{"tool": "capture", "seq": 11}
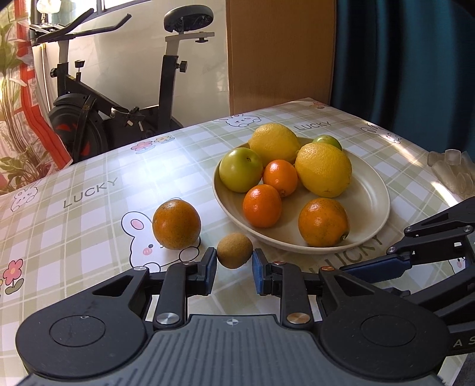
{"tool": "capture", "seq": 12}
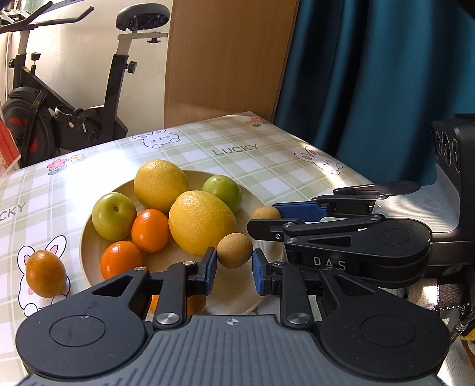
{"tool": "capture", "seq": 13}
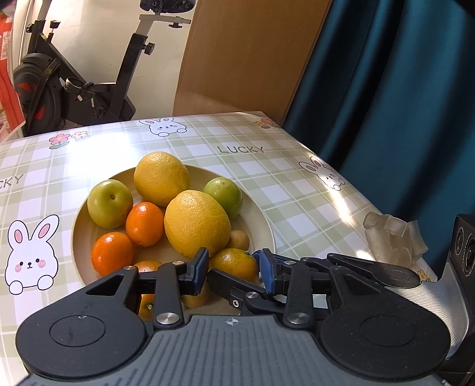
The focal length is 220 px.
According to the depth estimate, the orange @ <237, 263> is 6 inches from the camera.
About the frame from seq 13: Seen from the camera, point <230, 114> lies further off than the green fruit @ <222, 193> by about 11 inches.
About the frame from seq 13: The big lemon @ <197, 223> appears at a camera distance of 7 inches.
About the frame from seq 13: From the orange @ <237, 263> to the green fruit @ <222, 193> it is 3 inches.
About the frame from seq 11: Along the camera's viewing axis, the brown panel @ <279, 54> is 20 inches out.
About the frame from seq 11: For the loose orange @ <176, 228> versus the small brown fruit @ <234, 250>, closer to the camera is the small brown fruit.
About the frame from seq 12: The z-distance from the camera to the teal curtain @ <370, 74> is 13 inches.
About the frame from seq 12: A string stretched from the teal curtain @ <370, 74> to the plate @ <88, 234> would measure 20 inches.
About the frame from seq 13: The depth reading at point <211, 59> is 18 inches.
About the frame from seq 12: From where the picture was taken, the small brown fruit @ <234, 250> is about 6 inches away.
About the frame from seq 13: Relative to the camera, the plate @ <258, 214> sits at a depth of 9 inches.
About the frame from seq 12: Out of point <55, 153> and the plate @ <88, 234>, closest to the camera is the plate @ <88, 234>.
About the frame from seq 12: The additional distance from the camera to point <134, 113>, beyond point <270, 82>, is 23 inches.
